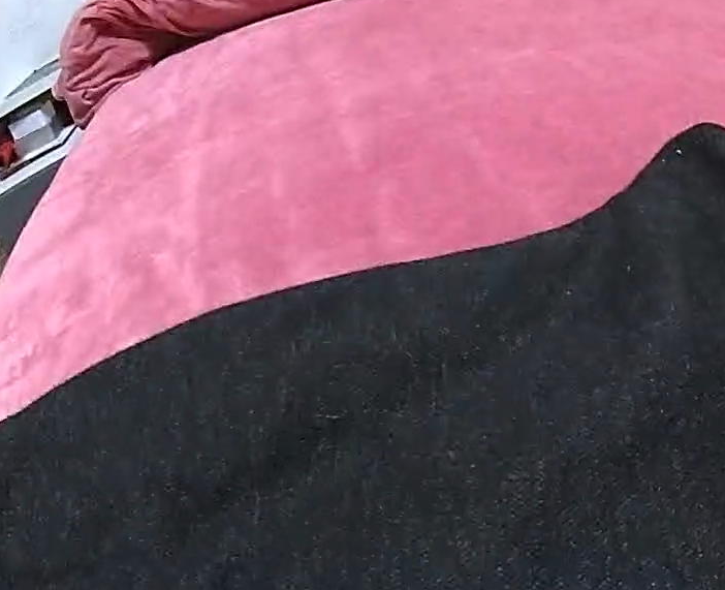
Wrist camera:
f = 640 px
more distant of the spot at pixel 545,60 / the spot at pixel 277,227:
the spot at pixel 545,60
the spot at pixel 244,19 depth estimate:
731 mm
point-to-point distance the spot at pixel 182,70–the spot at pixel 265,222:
443 mm
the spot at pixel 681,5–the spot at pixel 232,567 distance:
563 mm
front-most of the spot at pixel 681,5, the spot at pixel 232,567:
the spot at pixel 232,567
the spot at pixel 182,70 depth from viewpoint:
653 mm
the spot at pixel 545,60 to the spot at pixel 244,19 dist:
474 mm
